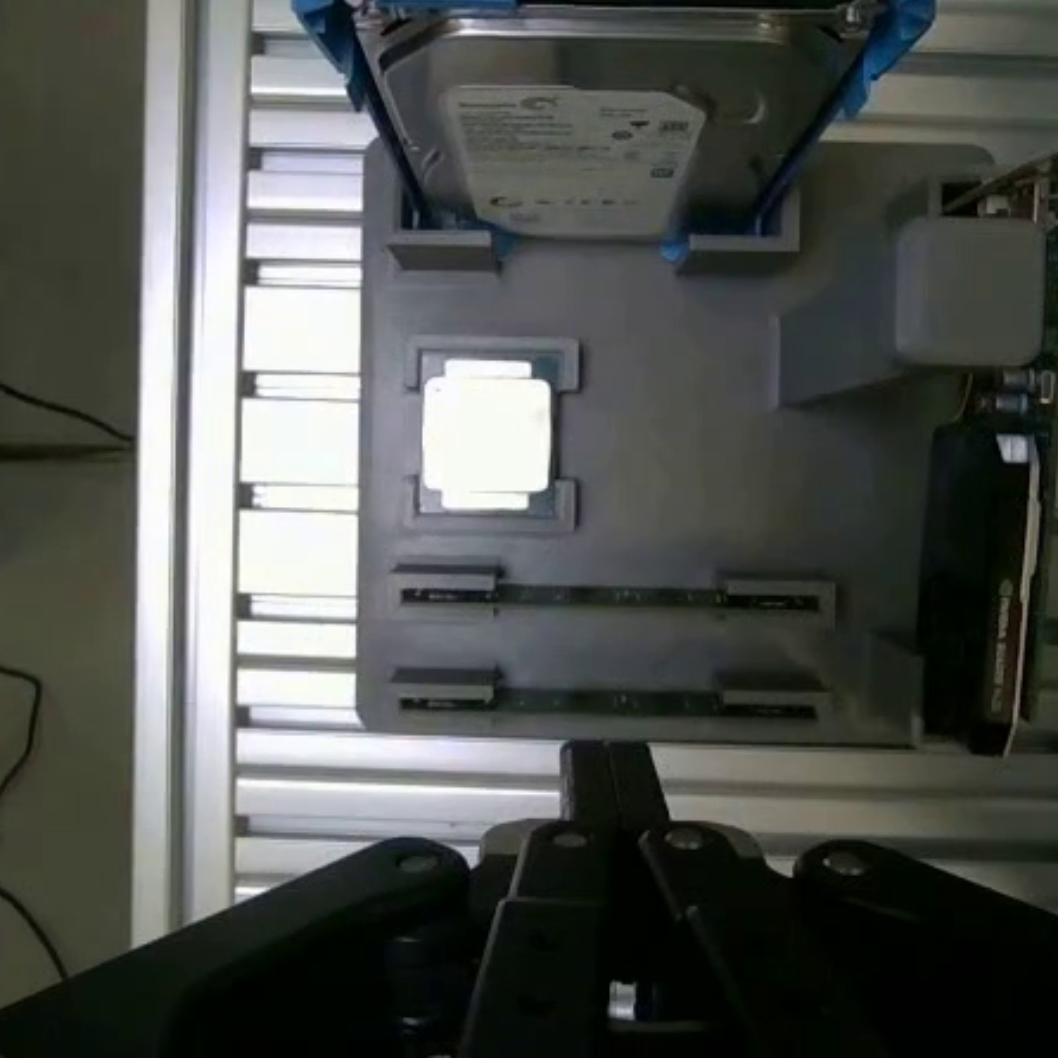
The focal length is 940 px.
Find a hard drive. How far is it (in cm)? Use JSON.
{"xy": [596, 134], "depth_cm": 22.1}
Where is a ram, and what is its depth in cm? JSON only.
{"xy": [608, 693], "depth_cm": 32.2}
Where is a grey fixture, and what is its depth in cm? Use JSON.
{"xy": [727, 477], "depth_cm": 31.9}
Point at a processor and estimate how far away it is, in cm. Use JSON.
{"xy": [492, 432], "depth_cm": 30.7}
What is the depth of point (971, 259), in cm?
18.0
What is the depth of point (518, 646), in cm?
32.4
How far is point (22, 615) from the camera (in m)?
1.195
